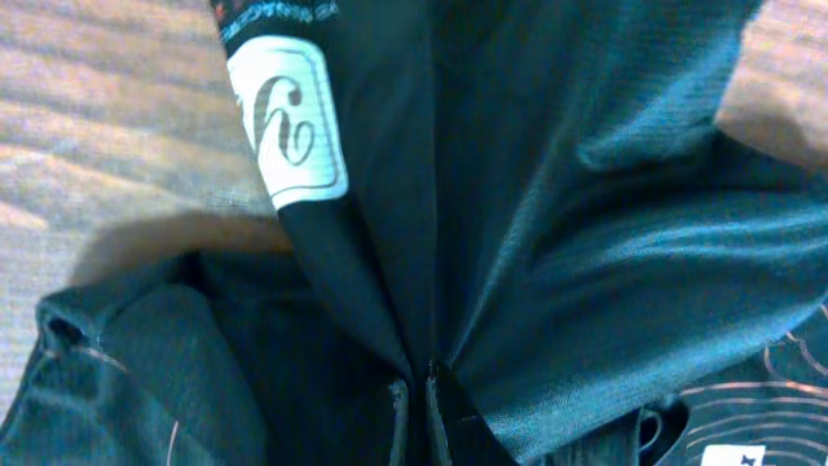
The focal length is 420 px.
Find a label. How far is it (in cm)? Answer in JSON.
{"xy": [277, 69], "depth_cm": 10.6}
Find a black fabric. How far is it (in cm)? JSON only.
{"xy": [564, 250], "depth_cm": 12.7}
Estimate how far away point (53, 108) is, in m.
0.108
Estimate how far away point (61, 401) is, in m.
0.119
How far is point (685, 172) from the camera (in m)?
0.130
